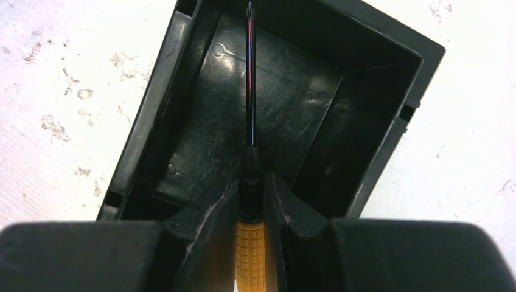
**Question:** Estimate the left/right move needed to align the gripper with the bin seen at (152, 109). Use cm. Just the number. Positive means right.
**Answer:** -4.2

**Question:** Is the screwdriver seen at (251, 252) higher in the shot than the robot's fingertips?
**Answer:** no

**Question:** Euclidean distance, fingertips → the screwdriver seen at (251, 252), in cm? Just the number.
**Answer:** 4.1

